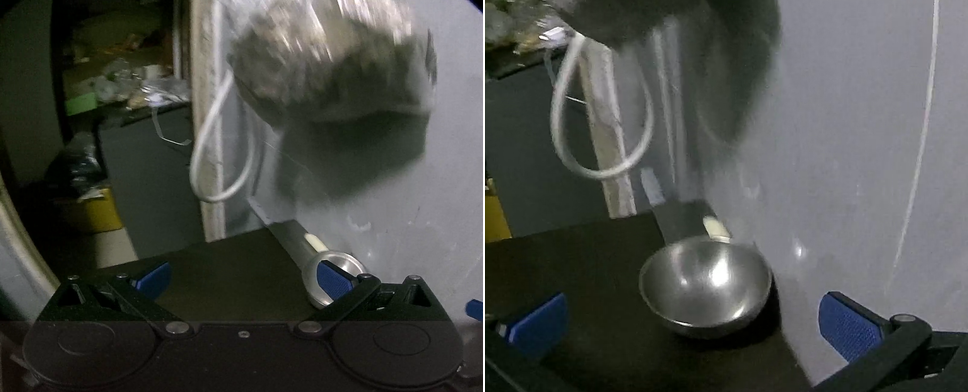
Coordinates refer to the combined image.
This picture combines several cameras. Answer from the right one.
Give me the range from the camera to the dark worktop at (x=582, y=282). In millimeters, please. 435
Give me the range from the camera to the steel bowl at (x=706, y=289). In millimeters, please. 390
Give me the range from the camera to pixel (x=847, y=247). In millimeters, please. 230
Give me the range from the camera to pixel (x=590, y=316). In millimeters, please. 392
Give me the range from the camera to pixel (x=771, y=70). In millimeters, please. 274
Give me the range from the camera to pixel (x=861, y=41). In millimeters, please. 173
